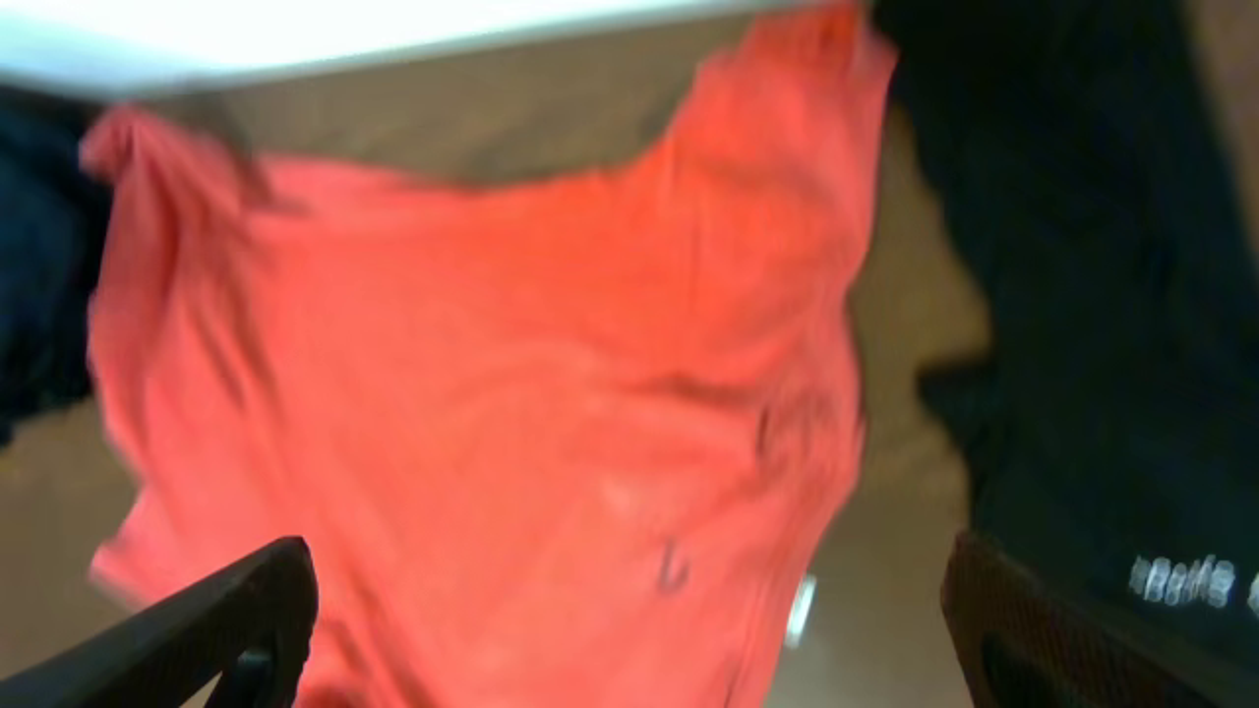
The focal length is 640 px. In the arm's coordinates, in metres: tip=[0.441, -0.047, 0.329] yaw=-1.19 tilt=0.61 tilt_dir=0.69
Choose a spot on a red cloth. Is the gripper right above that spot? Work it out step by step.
Red cloth: at (504, 386)
Spot straight below the gripper: (732, 480)
Gap right in the image ≈ -0.162 m
Gap up in the image ≈ 0.065 m
Image right, in the arm's axes = (cos(yaw), sin(yaw)) = (cos(-1.19), sin(-1.19)) = (0.372, -0.928)
Image up, in the arm's axes = (-sin(yaw), cos(yaw)) = (0.928, 0.372)
Move = gap right × image right + gap up × image up = -0.162 × (0.372, -0.928) + 0.065 × (0.928, 0.372) = (0.000, 0.175) m
Goal = tip + move = (0.441, -0.047) + (0.000, 0.175) = (0.441, 0.128) m
Length of the move = √(0.000² + 0.175²) = 0.175 m
Lined up (within 0.02 m)? 0.175 ≥ 0.02, so no
